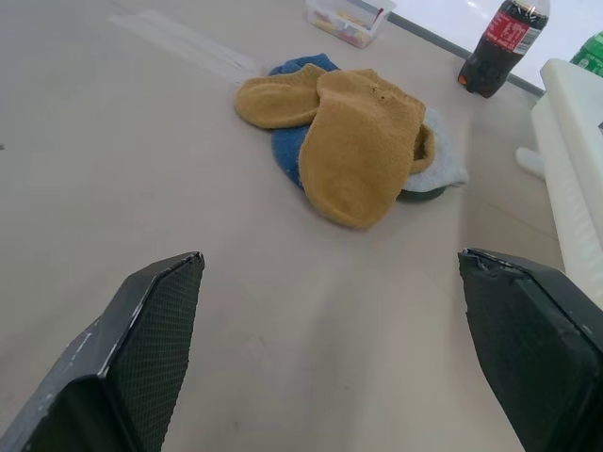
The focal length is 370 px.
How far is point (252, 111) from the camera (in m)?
0.284
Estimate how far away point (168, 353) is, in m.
0.074
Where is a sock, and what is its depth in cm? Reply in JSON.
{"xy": [356, 155], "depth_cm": 24.3}
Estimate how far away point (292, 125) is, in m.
0.278
